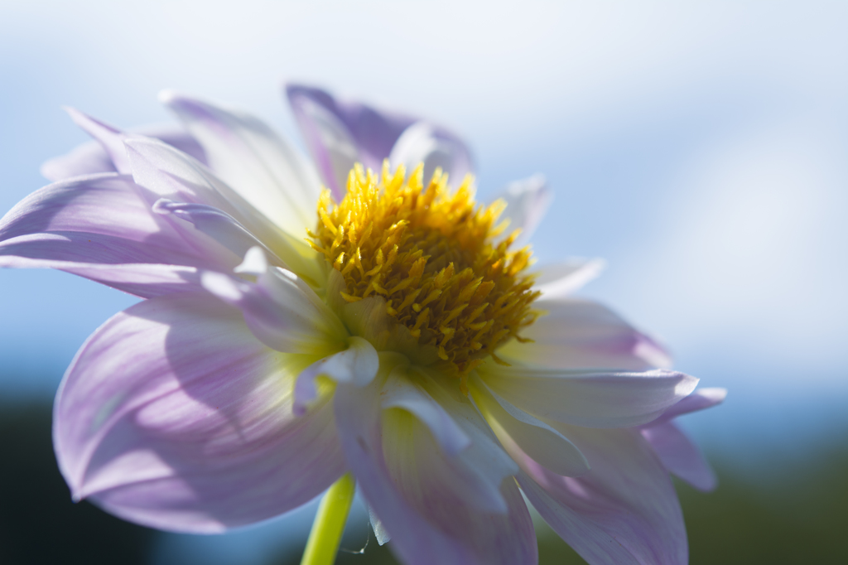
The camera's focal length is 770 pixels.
**Question:** How about the pink-tinged petal located at column 188, row 420, does it exceed 0.05 meters across?
**Answer:** No

**Question:** Distance between the pink-tinged petal located at column 188, row 420 and the white petal located at column 590, row 394 please
**Answer:** They're about 0.044 meters apart.

**Question:** What is the distance between the camera and the pink-tinged petal located at column 188, row 420?
**Answer:** 0.071 meters from the camera.

